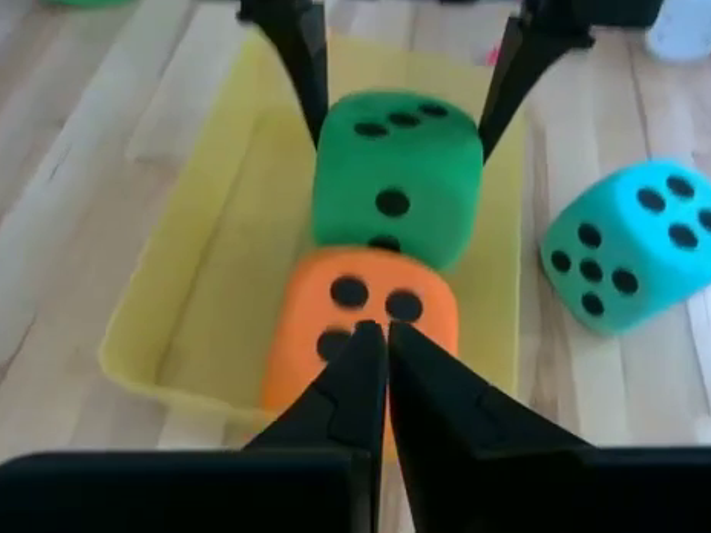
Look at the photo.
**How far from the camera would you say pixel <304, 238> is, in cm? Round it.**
~33 cm

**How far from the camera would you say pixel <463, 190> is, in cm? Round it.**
~23 cm

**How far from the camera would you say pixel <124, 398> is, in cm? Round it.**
~27 cm

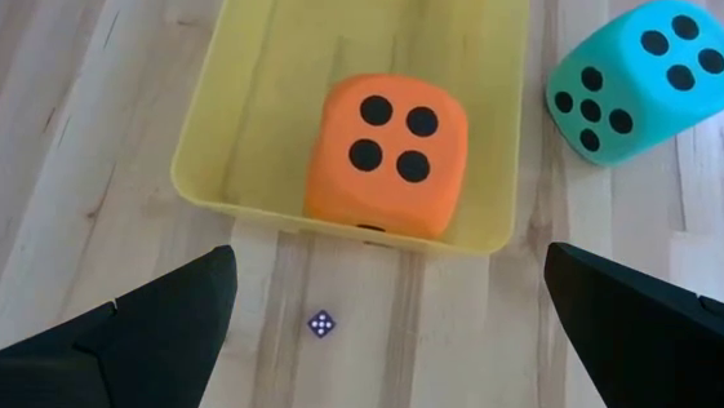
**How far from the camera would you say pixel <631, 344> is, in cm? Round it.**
~8 cm

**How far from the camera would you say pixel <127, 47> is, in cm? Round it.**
~31 cm

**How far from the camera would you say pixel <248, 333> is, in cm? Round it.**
~27 cm

